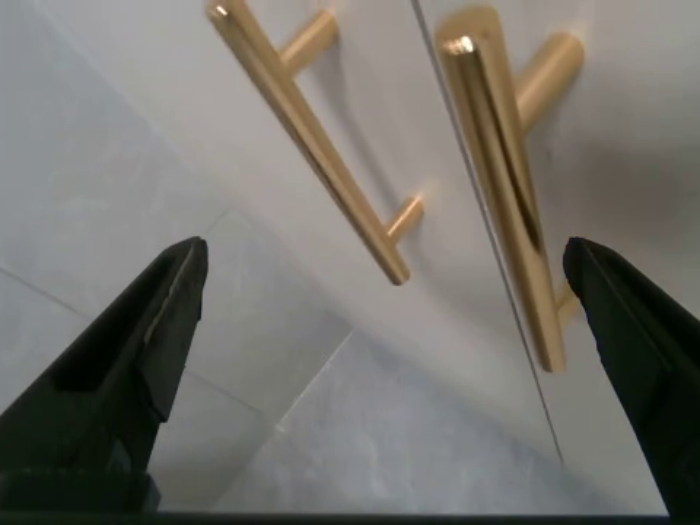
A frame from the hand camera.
- depth of point [213, 199]: 0.62 m
- farther from viewpoint point [444, 498] vs point [98, 247]: Point [444, 498]
- camera-to-point [69, 99] distance: 0.45 m
- farther from camera (point [445, 486] vs point [400, 372]): Point [400, 372]
